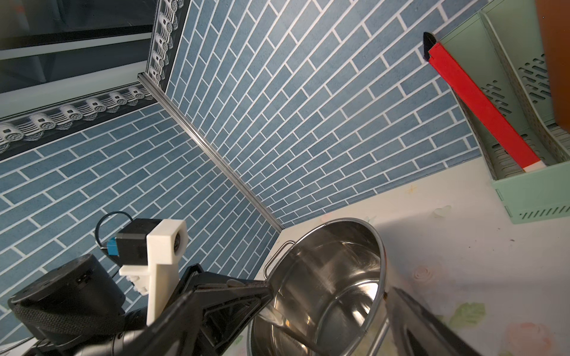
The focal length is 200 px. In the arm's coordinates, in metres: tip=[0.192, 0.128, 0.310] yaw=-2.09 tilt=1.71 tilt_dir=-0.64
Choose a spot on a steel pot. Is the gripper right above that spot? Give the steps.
Steel pot: pixel (327, 278)
Going straight down, the gripper lands: below the image
Gap right in the image ≈ -0.090 m
Gap up in the image ≈ 0.310 m
Image right, in the arm's axes = (cos(yaw), sin(yaw)) = (cos(-2.09), sin(-2.09)) = (-0.496, -0.868)
Image up, in the arm's axes = (-sin(yaw), cos(yaw)) = (0.868, -0.496)
Move = gap right × image right + gap up × image up = -0.090 × (-0.496, -0.868) + 0.310 × (0.868, -0.496) = (0.314, -0.076) m
New position = tip + move = (0.192, 0.128) + (0.314, -0.076) = (0.506, 0.052) m
Length of the move = √(0.314² + (-0.076)²) = 0.323 m
Lined up (within 0.02 m)? 0.323 ≥ 0.02, so no
